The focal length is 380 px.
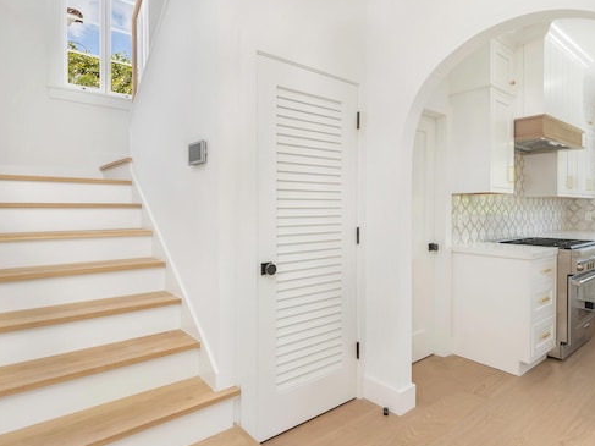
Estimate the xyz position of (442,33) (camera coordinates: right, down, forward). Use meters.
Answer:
(0.82, -1.06, 2.04)

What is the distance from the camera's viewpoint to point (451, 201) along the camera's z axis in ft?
10.6

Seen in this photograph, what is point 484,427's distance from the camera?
2177 mm

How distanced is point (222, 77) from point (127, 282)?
1.29m

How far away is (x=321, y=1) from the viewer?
2144 mm

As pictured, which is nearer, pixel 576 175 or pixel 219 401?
pixel 219 401

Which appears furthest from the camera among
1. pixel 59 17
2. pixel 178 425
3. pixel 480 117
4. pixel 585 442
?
pixel 59 17

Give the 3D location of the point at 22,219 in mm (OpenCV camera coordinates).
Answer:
(-1666, -26, 2326)

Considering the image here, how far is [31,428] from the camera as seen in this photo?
5.07 ft

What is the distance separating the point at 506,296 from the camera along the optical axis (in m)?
2.91

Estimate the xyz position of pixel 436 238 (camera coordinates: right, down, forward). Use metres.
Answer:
(1.20, 0.13, 3.21)

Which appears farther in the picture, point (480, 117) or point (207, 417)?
point (480, 117)

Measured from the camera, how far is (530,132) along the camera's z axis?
325 cm

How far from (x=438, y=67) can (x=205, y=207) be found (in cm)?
151

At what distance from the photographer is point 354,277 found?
7.95ft

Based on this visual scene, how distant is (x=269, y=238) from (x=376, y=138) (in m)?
0.98

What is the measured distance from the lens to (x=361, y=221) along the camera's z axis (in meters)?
2.44

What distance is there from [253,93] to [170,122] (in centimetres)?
74

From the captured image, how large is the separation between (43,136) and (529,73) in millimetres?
4548

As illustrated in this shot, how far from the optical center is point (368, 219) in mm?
2421

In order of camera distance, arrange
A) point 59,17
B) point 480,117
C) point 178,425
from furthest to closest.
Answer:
1. point 59,17
2. point 480,117
3. point 178,425

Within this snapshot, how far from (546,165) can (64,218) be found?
4.51m

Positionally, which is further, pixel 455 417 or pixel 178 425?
pixel 455 417
